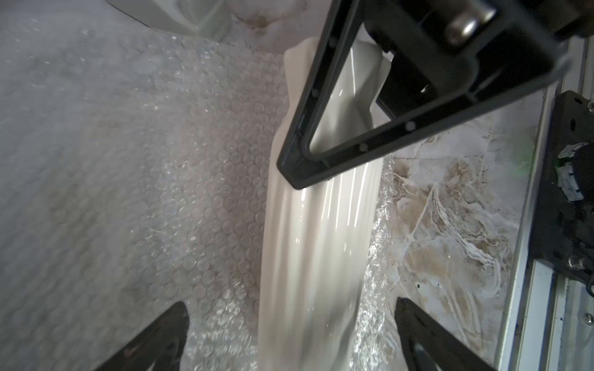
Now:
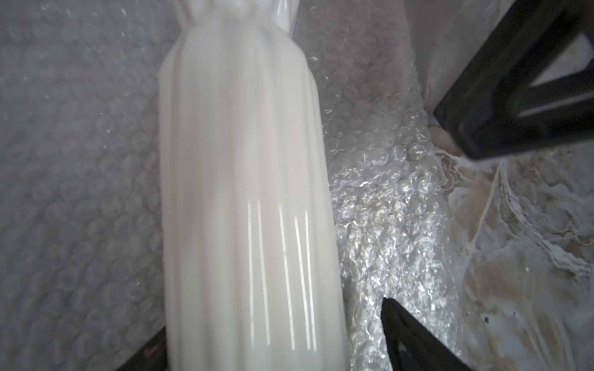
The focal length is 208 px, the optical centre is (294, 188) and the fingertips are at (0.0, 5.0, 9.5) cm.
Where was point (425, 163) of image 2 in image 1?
[384, 181]
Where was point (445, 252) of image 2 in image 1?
[393, 238]
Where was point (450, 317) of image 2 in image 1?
[392, 279]
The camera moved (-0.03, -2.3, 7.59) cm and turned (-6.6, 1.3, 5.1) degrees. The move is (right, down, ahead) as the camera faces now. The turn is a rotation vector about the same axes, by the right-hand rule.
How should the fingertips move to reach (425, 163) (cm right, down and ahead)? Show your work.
In image 1: (384, 181)
Lens distortion: small
Without the rotation = (384, 181) rotated by (6.6, -1.3, -5.1) degrees = (378, 149)
Parallax in x = 378 - 425 = -47 px
Pixels from centre = 378 - 294 = 84 px
Depth = (focal length × move right - pixels from centre × move ahead) / parallax = (208 × (-0.03) - 84 × 7.59) / (-47) = (-6.24 - 637.56) / (-47) = -643.8 / (-47) = 13.7 cm
Right of the camera ≈ 8.7 cm
Down from the camera ≈ -1.5 cm
From the fingertips = (right, down, depth) - fingertips = (8.7, -1.5, 13.7) - (0.0, 5.0, 9.5) = (8.7, -6.5, 4.2) cm
Is that point where the fingertips would close? no
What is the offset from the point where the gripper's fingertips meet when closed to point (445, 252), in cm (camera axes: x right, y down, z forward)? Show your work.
In image 1: (393, 238)
Lens distortion: small
Without the rotation = (393, 238) rotated by (6.6, -1.3, -5.1) degrees = (388, 204)
Parallax in x = 388 - 445 = -57 px
Pixels from centre = 388 - 294 = 94 px
Depth = (focal length × move right - pixels from centre × move ahead) / parallax = (208 × (-0.03) - 94 × 7.59) / (-57) = (-6.24 - 713.46) / (-57) = -719.7 / (-57) = 12.6 cm
Right of the camera ≈ 9.2 cm
Down from the camera ≈ 3.7 cm
From the fingertips = (right, down, depth) - fingertips = (9.2, 3.7, 12.6) - (0.0, 5.0, 9.5) = (9.2, -1.3, 3.1) cm
Is that point where the fingertips would close? no
